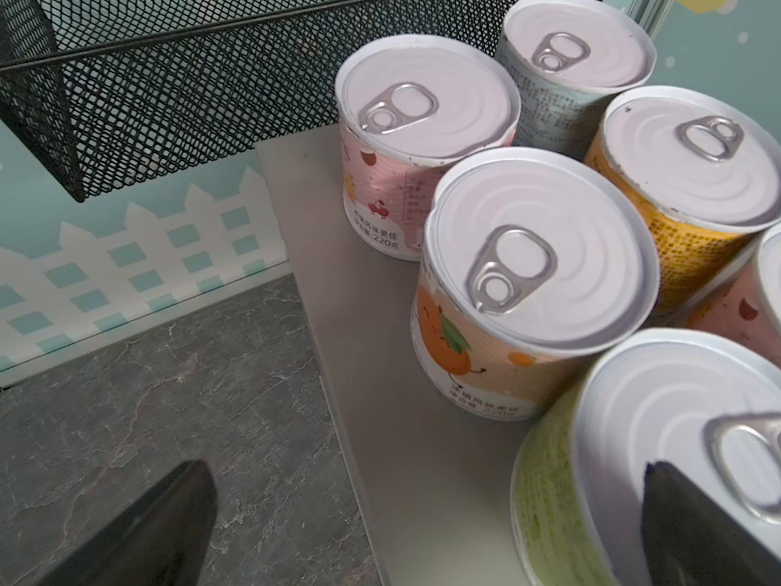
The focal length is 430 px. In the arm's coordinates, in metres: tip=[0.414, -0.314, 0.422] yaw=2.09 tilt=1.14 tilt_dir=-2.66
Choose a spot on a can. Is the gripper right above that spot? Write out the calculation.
Can: pixel (429, 102)
Going straight down, the gripper lands at: (403, 531)
Offset right in the image ≈ 0.004 m
Offset up in the image ≈ 0.130 m
Image right, in the arm's axes = (cos(yaw), sin(yaw)) = (cos(2.09), sin(2.09)) = (-0.496, 0.868)
Image up, in the arm's axes = (-sin(yaw), cos(yaw)) = (-0.868, -0.496)
Move = offset right × image right + offset up × image up = 0.004 × (-0.496, 0.868) + 0.130 × (-0.868, -0.496) = (-0.115, -0.061) m
Goal = tip + move = (0.414, -0.314) + (-0.115, -0.061) = (0.299, -0.375) m
Distance to move = √((-0.115)² + (-0.061)²) = 0.130 m
Lined up (within 0.02 m)? 0.130 ≥ 0.02, so no
